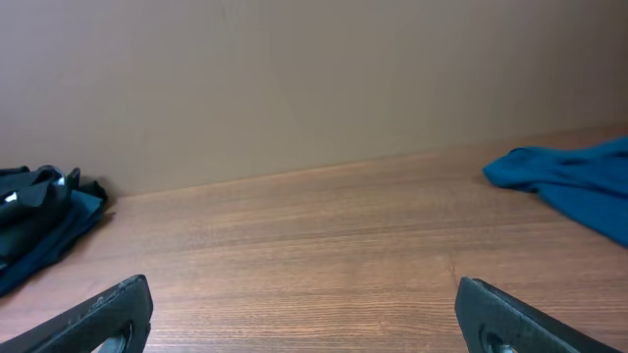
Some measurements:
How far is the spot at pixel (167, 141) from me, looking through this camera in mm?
Approx. 659 millimeters
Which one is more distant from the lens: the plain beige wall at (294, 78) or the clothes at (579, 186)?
The plain beige wall
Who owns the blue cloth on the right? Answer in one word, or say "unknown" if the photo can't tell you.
Unknown
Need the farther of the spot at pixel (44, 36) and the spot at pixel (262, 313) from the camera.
The spot at pixel (44, 36)
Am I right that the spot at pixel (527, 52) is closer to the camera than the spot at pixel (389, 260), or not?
No
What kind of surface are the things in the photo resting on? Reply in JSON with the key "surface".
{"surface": "brown wood-grain surface"}
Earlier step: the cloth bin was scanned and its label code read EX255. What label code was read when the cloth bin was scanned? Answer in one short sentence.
The label code was EX255.
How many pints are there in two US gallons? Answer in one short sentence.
There are 16 US pints in two US gallons.
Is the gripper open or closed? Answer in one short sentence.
The gripper is open.
